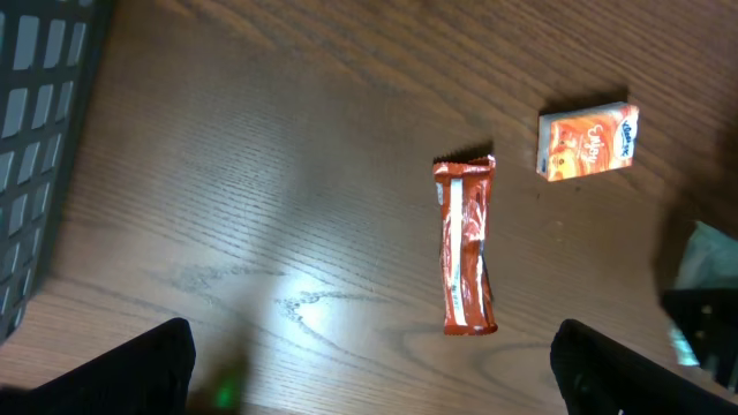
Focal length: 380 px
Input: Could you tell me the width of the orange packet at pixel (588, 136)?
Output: Around 52 millimeters
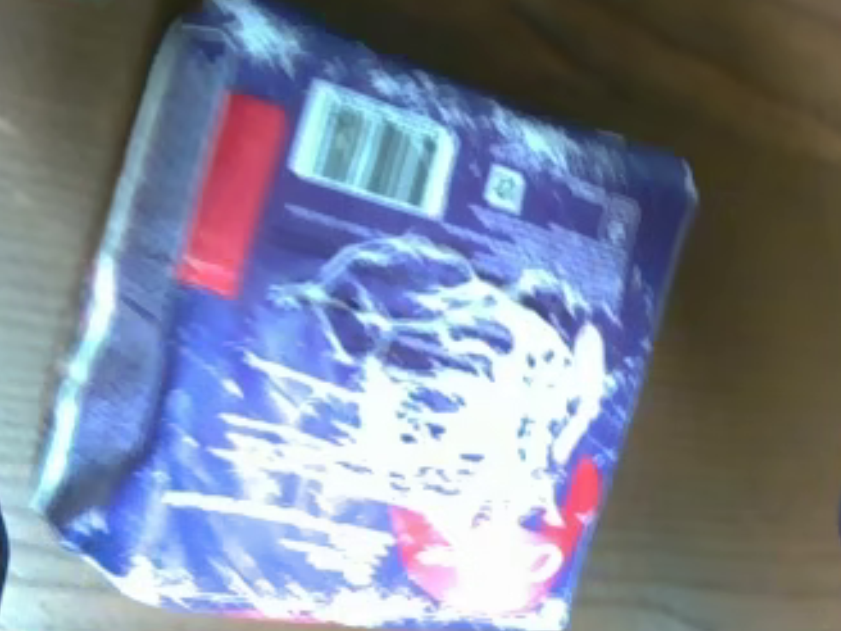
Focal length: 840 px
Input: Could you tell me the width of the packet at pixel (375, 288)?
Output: Around 129 millimeters
